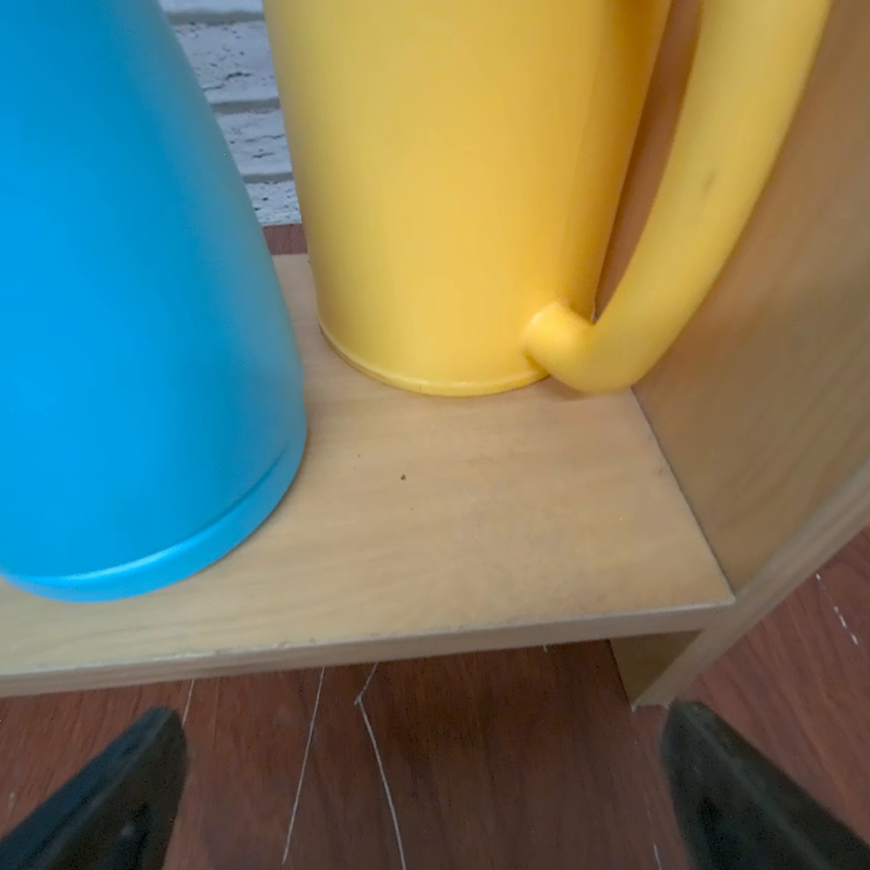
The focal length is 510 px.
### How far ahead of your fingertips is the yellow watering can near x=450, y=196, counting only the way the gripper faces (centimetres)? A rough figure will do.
Approximately 6 centimetres.

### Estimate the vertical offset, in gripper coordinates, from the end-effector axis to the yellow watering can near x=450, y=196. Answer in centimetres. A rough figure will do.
In the gripper's own frame, the vertical correction needed to align with the yellow watering can near x=450, y=196 is 8 centimetres up.

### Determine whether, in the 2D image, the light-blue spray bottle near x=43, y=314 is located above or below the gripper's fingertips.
In the 2D image, the light-blue spray bottle near x=43, y=314 is above the gripper's fingertips.

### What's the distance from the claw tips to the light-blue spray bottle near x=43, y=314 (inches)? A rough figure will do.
Close to 4 inches.

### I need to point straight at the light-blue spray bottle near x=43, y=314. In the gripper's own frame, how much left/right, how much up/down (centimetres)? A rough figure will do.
Move 6 centimetres to the left and 7 centimetres up.

